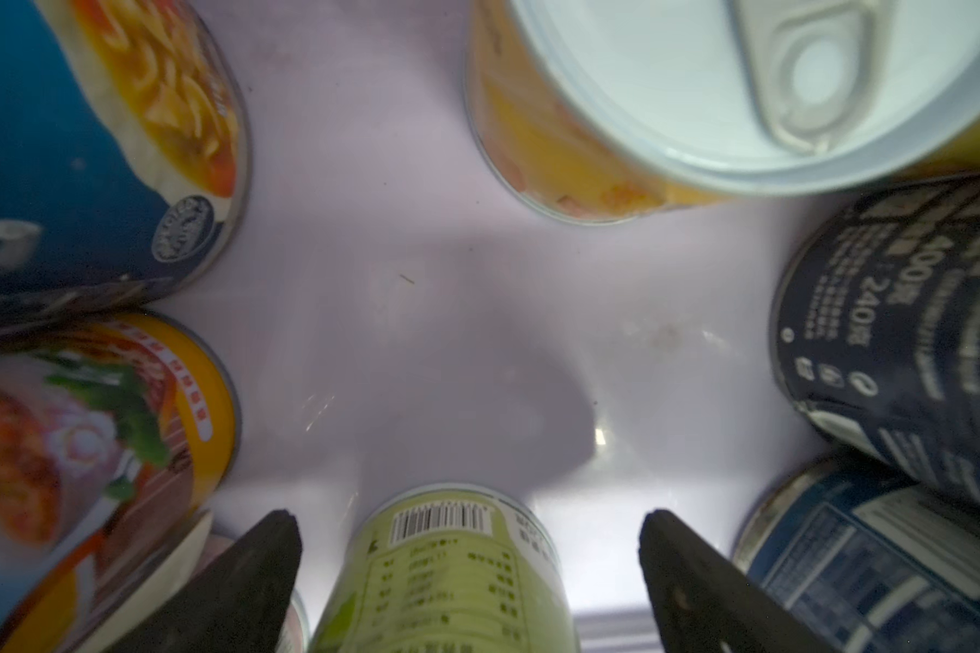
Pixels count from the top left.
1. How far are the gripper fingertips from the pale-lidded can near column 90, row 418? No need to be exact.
3 in.
